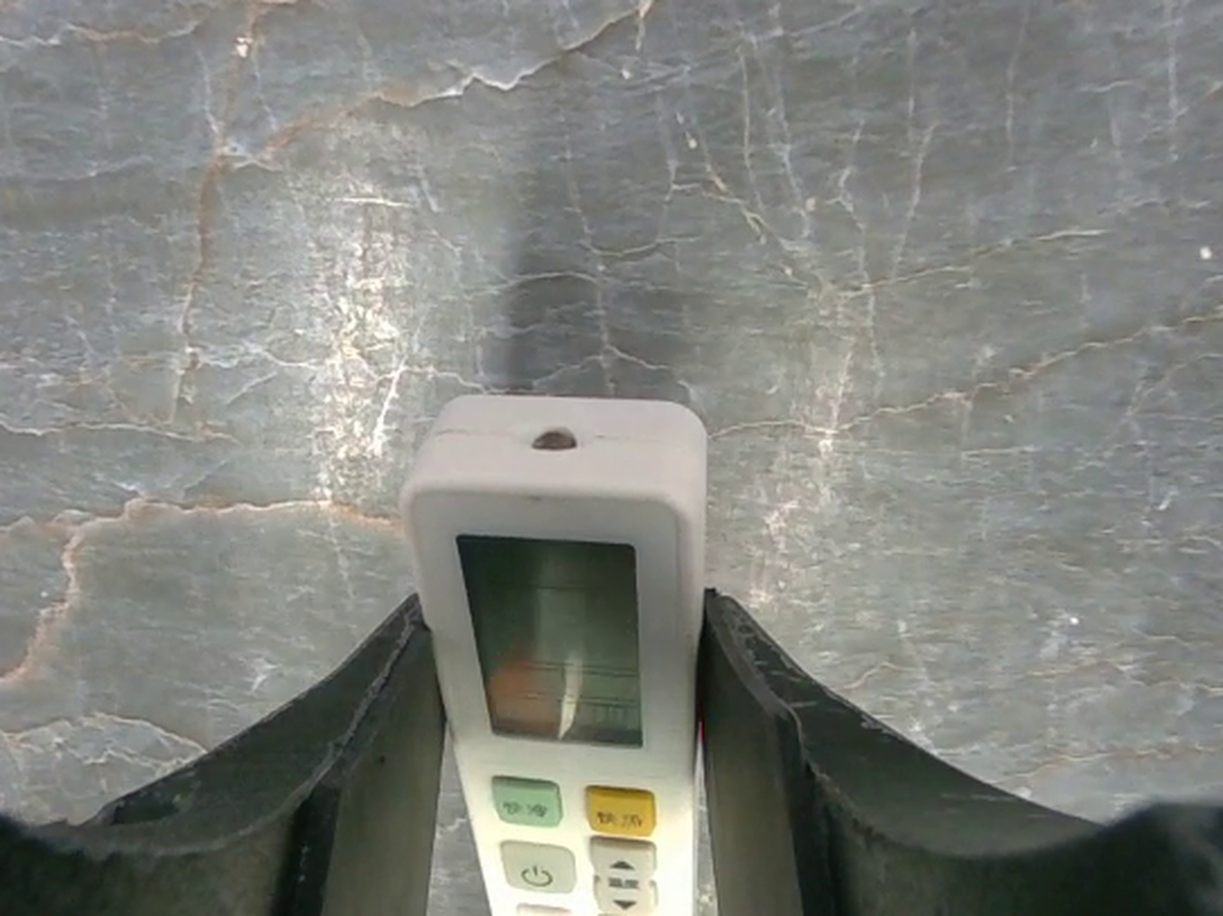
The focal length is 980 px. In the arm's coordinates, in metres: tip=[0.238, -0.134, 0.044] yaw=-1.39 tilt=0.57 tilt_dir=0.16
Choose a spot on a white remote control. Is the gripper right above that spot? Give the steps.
White remote control: pixel (560, 632)
Spot straight below the gripper: (573, 624)
Offset right in the image ≈ -0.002 m
Offset up in the image ≈ 0.010 m
Image right, in the arm's axes = (cos(yaw), sin(yaw)) = (cos(-1.39), sin(-1.39)) = (0.180, -0.984)
Image up, in the arm's axes = (-sin(yaw), cos(yaw)) = (0.984, 0.180)
Move = offset right · image right + offset up · image up = -0.002 · (0.180, -0.984) + 0.010 · (0.984, 0.180) = (0.009, 0.004) m
New position = tip + move = (0.238, -0.134) + (0.009, 0.004) = (0.247, -0.130) m
Distance to move = √(0.009² + 0.004²) = 0.010 m
Lined up (within 0.02 m)? 0.010 < 0.02, so yes
